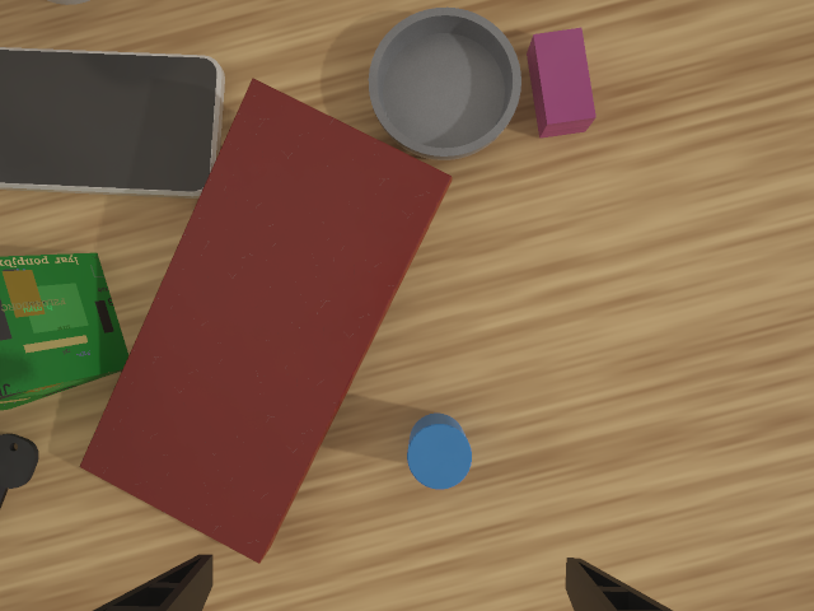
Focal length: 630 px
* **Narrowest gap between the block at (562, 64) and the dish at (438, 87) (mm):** 8
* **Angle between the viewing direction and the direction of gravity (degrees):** 4
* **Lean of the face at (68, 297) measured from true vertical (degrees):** 30
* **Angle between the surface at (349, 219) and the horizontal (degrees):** 9
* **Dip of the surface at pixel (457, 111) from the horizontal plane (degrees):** 0
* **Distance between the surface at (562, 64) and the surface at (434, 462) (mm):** 189
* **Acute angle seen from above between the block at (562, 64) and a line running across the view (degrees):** 82
